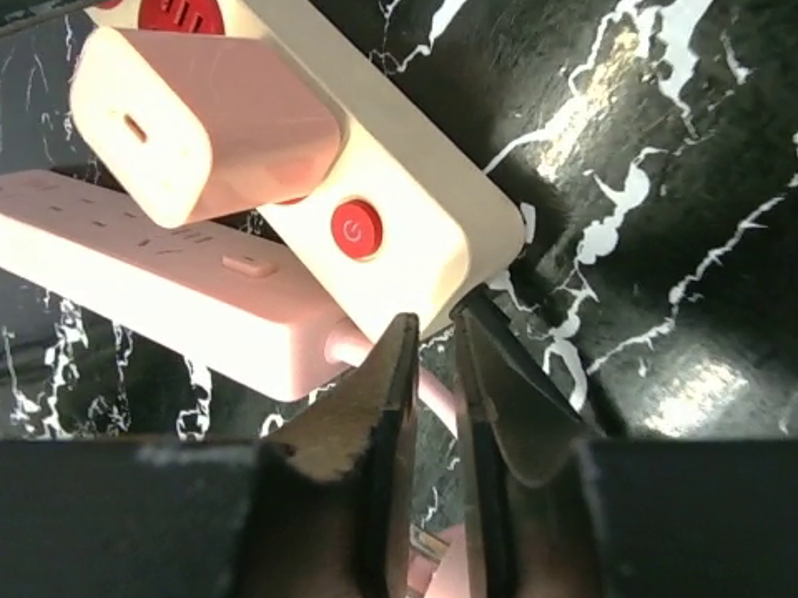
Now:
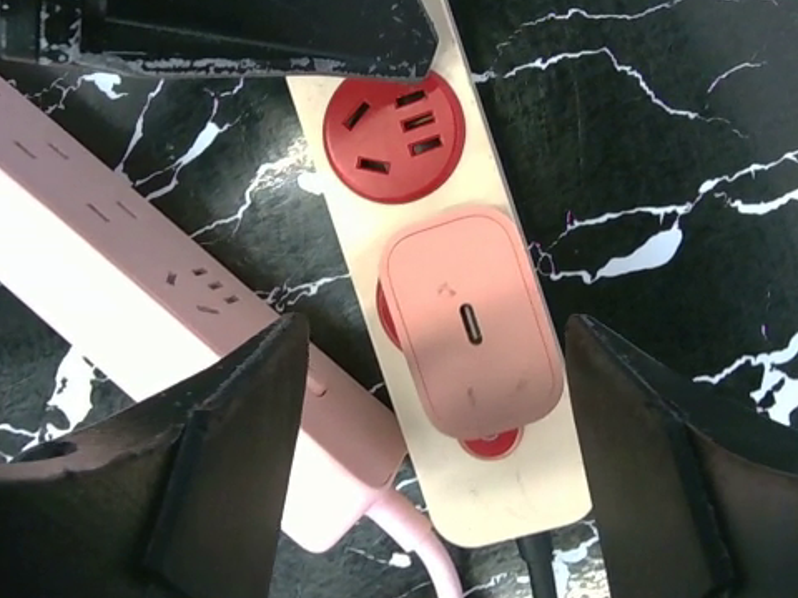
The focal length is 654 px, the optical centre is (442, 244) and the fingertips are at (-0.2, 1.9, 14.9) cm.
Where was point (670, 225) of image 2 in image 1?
out of view
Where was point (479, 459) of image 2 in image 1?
[364, 261]
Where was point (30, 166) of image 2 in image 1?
[55, 216]
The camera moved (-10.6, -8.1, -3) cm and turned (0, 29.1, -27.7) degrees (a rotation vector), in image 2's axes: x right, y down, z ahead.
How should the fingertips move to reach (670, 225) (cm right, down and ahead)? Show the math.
Same point in image 1: out of view, so can't triangulate
Depth by eye ≈ 18.8 cm
Right of the camera = (x − centre x) × depth ÷ focal length = (670 − 442) × 18.8 ÷ 654 = 6.6 cm
Down from the camera = (y − centre y) × depth ÷ focal length = (225 − 244) × 18.8 ÷ 654 = -0.5 cm
Offset = (right, down, depth) − fingertips = (6.6, -0.5, 18.8) − (-0.2, 1.9, 14.9) = (6.8, -2.4, 3.9) cm
Between the fingers? no
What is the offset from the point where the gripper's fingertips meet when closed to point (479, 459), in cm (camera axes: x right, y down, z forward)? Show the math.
Same point in image 1: (364, 261)
Lens distortion: small
With the camera's turn undone = (364, 261) rotated by (0, -29.1, 27.7) degrees = (-14, 126)
Parallax in x = -14 − 479 = -493 px
Pixels from centre = -14 − 442 = -456 px
Depth = (focal length × move right − pixels from centre × move ahead) ÷ parallax = (654 × (-10.6) − (-456) × (-3)) ÷ (-493) = (-6932.4 − 1368) ÷ (-493) = -8300.4 ÷ (-493) = 16.8 cm
Right of the camera = (x − centre x) × depth ÷ focal length = (479 − 442) × 16.8 ÷ 654 = 1.0 cm
Down from the camera = (y − centre y) × depth ÷ focal length = (459 − 244) × 16.8 ÷ 654 = 5.5 cm
Offset = (right, down, depth) − fingertips = (1.0, 5.5, 16.8) − (-0.2, 1.9, 14.9) = (1.2, 3.6, 1.9) cm
Between the fingers? no
